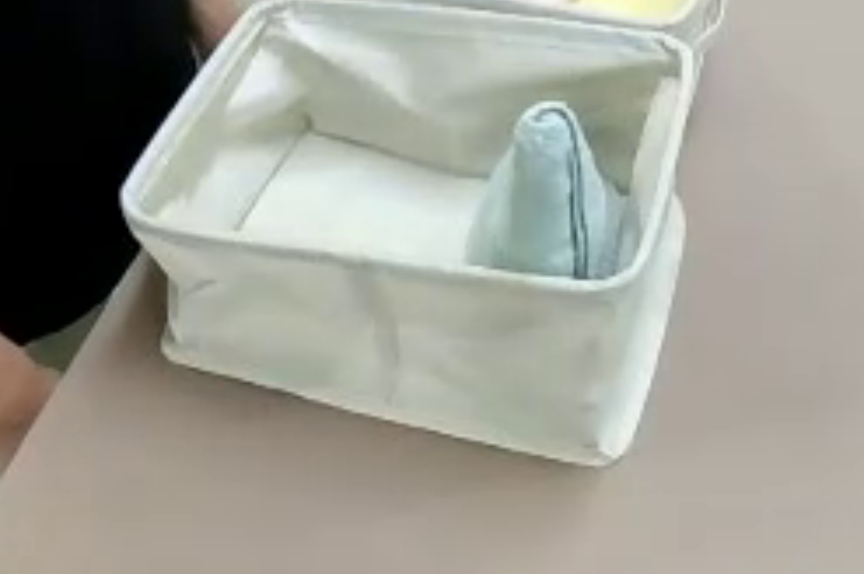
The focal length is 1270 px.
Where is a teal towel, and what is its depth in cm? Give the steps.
Position in the image: (554, 222)
Opposite edges: (540, 274), (584, 141)
Apparent size = √((584 - 540)² + (274 - 141)²) = 140 px
Physical size ≈ 6.8 cm
Distance from the camera = focal length × physical size / apparent size = 1270 × 6.8 / 140 = 61.7 cm
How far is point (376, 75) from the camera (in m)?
0.786
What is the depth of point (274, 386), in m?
0.722
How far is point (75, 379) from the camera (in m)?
0.735
